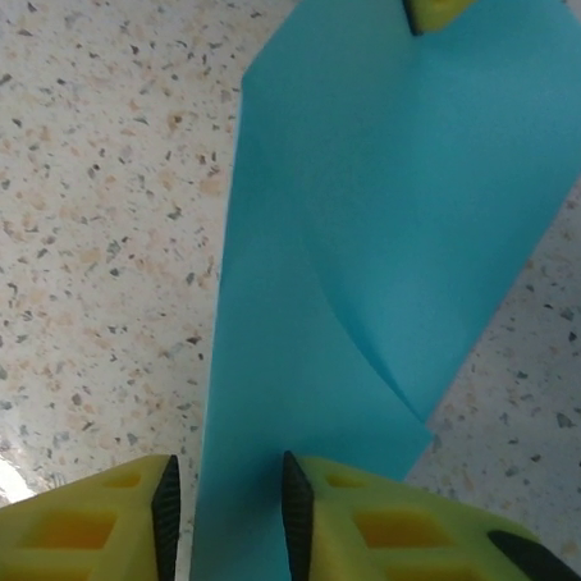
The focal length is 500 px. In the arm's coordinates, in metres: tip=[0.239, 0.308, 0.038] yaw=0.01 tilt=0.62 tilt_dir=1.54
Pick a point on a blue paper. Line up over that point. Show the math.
Blue paper: pixel (406, 167)
Spot straight below the gripper: (229, 462)
Gap right in the image ~ 0.046 m
Gap up in the image ~ 0.071 m
Image right, in the arm's axes = (cos(yaw), sin(yaw)) = (cos(0.01), sin(0.01)) = (1.000, 0.010)
Image up, in the arm's axes = (-sin(yaw), cos(yaw)) = (-0.010, 1.000)
Move = gap right * image right + gap up * image up = 0.046 * (1.000, 0.010) + 0.071 * (-0.010, 1.000) = (0.045, 0.071) m
Goal = tip + move = (0.239, 0.308) + (0.045, 0.071) = (0.284, 0.379) m
Length of the move = sqrt(0.045**2 + 0.071**2) = 0.084 m
Lined up already (within 0.02 m)? 0.084 >= 0.02, so no
